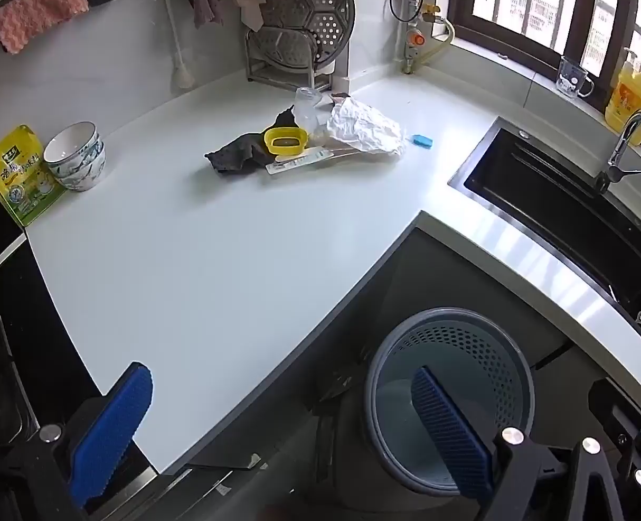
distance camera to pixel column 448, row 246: 19.1 inches
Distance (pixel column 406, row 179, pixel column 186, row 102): 21.2 inches
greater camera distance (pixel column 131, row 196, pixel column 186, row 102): pixel column 186, row 102
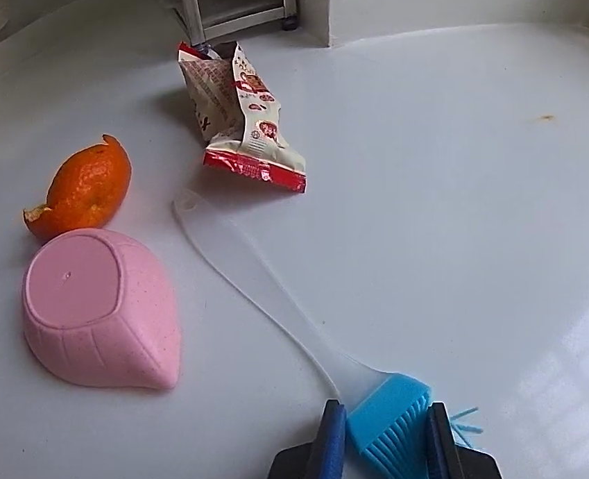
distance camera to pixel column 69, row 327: 5.1 inches
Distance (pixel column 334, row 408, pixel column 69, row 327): 3.7 inches
